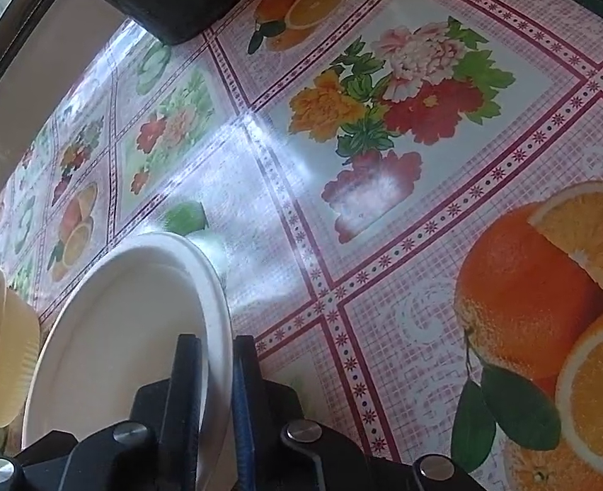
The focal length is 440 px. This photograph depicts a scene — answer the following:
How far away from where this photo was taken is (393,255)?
0.139 m

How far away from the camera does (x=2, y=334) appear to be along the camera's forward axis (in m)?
0.232

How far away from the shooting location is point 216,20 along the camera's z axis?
0.995ft

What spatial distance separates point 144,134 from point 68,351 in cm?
18.7

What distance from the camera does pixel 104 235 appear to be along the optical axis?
0.900 ft

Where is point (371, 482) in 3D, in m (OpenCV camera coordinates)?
(0.014, 0.041, 0.067)

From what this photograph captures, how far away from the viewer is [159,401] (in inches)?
3.66

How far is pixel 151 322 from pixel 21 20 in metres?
1.270

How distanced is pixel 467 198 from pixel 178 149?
184mm

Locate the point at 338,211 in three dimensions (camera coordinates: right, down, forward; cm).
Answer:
(1.4, -1.2, 15.9)

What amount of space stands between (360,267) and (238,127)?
116mm

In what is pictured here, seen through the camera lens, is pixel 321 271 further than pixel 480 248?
Yes

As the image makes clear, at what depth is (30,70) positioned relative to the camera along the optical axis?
962 mm

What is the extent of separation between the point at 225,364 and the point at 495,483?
3.06 inches

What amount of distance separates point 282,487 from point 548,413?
0.069m

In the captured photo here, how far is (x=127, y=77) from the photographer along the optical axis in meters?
0.383

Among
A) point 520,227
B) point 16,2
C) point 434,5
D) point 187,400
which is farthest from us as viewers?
point 16,2

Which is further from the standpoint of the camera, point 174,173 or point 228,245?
point 174,173

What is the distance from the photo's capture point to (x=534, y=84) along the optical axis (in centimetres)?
12.5

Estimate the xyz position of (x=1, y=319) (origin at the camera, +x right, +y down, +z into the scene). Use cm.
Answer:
(-19.4, 5.1, 23.4)

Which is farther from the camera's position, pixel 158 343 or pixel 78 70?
pixel 78 70

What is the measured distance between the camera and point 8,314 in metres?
0.245

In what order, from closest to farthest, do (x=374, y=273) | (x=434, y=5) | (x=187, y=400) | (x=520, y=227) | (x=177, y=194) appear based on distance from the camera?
(x=187, y=400)
(x=520, y=227)
(x=374, y=273)
(x=434, y=5)
(x=177, y=194)
